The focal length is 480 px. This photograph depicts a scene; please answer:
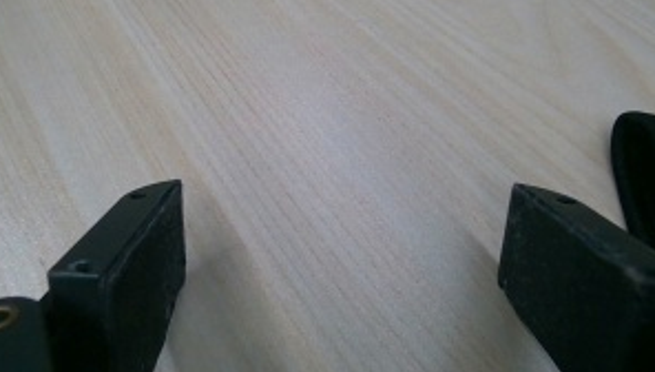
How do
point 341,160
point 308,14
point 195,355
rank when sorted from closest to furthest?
point 195,355
point 341,160
point 308,14

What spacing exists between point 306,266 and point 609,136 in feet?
0.284

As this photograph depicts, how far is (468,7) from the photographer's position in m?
0.150

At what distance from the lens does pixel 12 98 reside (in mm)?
124

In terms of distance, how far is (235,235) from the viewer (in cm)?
10.9

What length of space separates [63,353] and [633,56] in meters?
0.160

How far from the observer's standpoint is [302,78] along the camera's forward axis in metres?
0.133

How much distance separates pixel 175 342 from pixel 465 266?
0.064 metres

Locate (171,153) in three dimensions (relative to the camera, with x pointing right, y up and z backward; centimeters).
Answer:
(-3.9, 0.8, -11.8)

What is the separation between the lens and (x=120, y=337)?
6.1 centimetres

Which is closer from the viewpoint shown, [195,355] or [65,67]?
[195,355]

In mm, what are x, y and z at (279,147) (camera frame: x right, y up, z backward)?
(-12, 10, -121)

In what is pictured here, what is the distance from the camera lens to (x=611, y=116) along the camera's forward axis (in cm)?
13.3

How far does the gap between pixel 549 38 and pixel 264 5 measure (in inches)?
3.38

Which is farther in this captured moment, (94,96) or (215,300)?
(94,96)

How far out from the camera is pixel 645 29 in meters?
0.149

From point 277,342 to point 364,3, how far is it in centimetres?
10.4

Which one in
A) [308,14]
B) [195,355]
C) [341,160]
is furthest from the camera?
[308,14]

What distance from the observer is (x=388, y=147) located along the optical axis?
0.123 meters

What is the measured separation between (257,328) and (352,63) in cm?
7.7

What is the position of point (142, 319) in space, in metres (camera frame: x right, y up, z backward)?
(-0.027, -0.019, -0.068)

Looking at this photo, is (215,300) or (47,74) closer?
(215,300)

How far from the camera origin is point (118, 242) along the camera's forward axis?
0.065 metres
